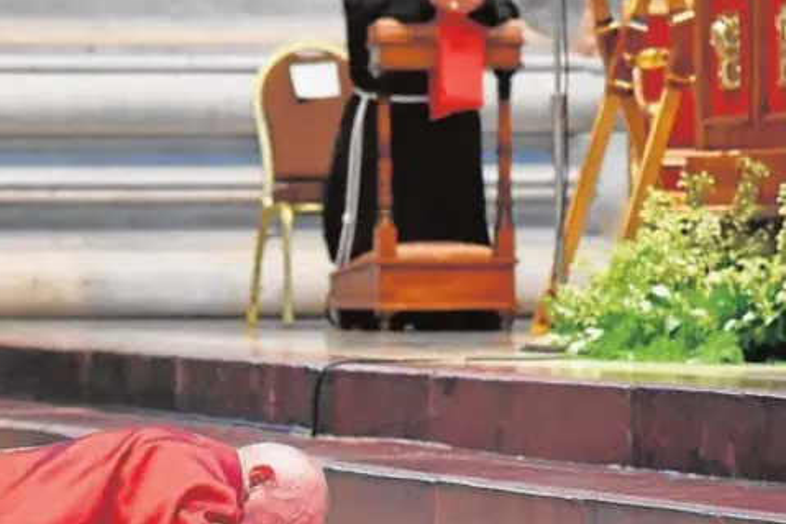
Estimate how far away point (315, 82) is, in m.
21.219
